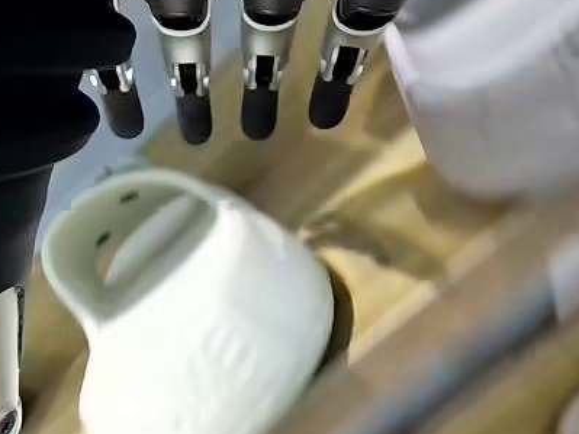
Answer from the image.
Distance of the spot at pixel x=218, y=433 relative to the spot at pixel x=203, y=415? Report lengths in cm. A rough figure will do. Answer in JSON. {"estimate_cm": 1}
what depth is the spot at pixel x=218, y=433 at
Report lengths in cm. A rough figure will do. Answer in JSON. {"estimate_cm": 19}
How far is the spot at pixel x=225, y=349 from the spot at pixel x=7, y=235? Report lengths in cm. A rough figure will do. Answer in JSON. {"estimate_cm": 14}
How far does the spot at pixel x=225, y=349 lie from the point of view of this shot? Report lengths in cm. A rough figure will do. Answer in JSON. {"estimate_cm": 19}
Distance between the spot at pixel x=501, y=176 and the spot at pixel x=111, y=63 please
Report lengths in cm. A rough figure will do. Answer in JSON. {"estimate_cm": 18}
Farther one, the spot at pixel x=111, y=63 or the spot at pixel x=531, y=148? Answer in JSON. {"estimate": "spot at pixel x=531, y=148"}
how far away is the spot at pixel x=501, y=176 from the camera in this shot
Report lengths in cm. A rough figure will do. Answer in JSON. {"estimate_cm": 20}
